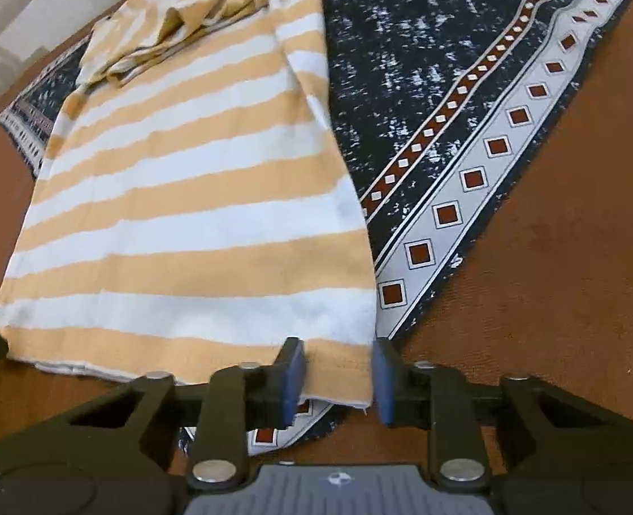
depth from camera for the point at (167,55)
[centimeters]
33.6 cm.
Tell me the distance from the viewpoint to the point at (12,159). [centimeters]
44.2 cm.
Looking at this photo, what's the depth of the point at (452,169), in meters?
0.179 m.
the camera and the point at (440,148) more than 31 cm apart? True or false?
False.
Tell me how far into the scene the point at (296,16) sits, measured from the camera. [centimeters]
27.2 cm.
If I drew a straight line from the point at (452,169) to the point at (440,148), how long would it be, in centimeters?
1.4 cm.
